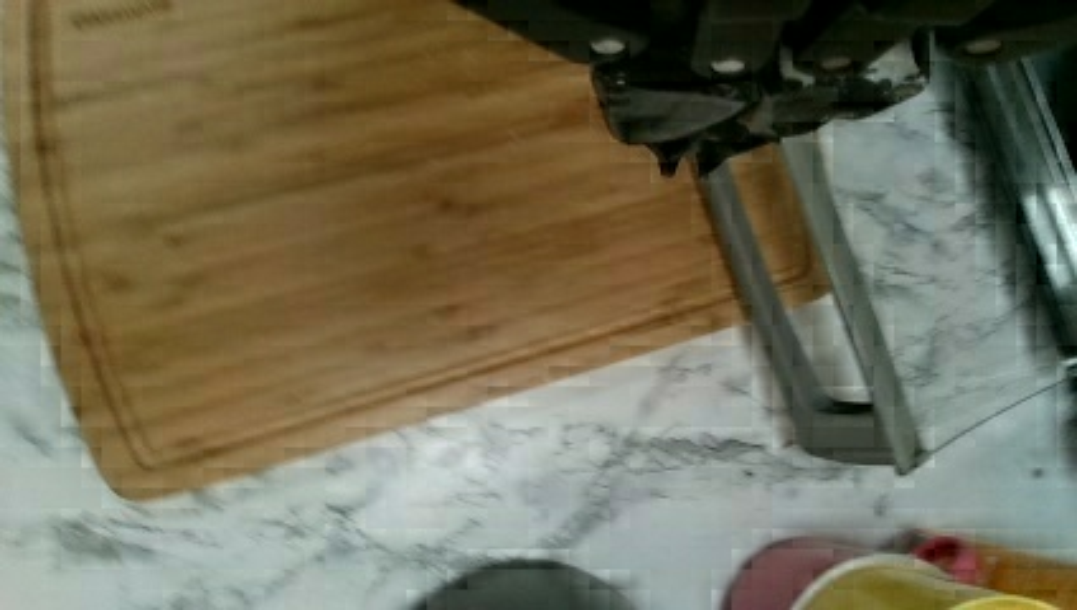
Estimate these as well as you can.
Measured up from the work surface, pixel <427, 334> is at 17 millimeters.
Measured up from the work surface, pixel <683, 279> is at 19 millimeters.
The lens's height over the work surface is 431 millimeters.
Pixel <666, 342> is 18 millimeters above the work surface.
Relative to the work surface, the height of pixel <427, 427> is 0 millimeters.
